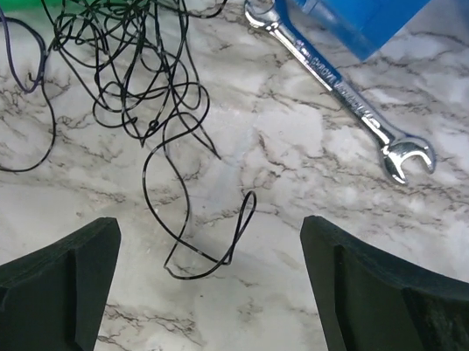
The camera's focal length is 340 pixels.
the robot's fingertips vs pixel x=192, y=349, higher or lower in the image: Higher
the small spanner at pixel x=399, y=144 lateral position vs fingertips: Right 11.1 centimetres
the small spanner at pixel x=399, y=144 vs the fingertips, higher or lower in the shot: Higher
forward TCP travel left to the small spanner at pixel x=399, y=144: 6.5 centimetres
